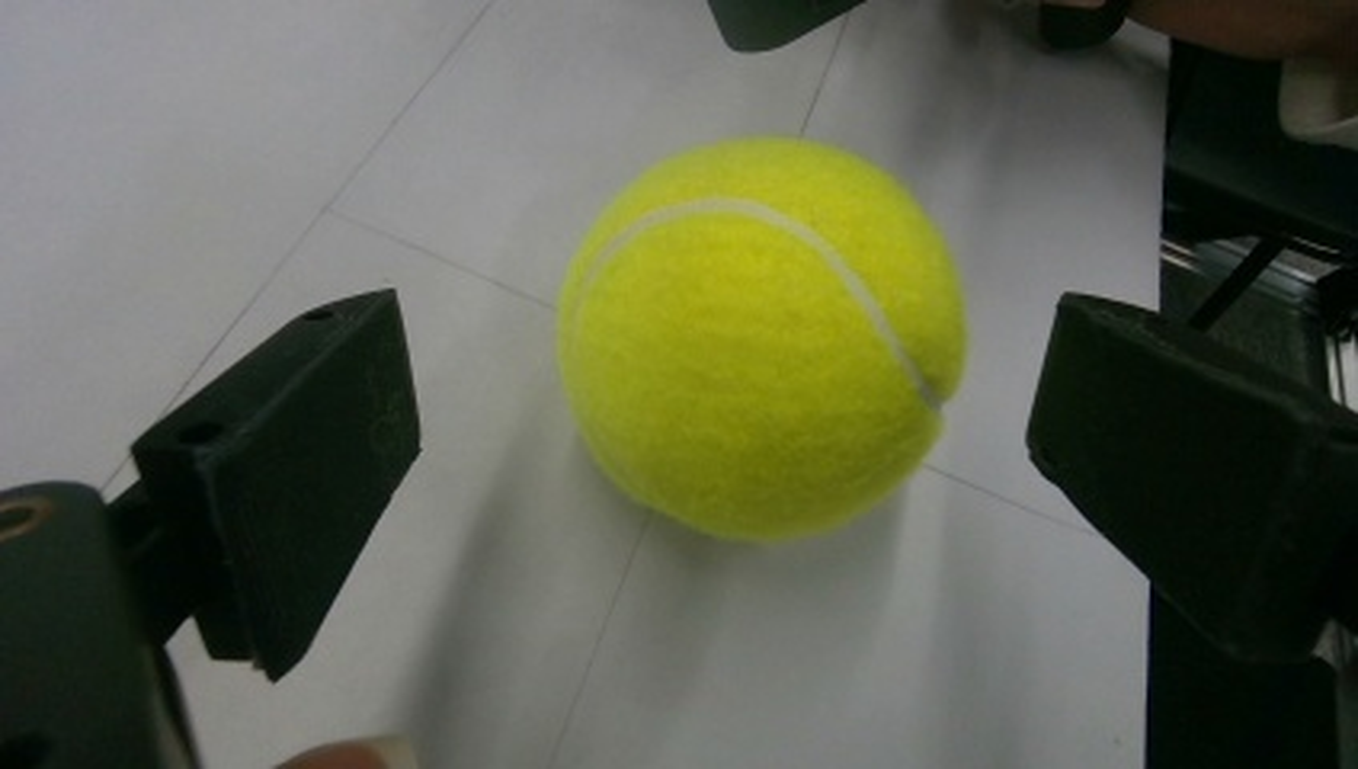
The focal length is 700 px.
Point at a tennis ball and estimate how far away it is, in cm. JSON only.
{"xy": [760, 322], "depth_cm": 9.1}
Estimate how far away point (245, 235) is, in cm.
14.9
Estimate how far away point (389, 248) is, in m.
0.15
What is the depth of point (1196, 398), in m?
0.07
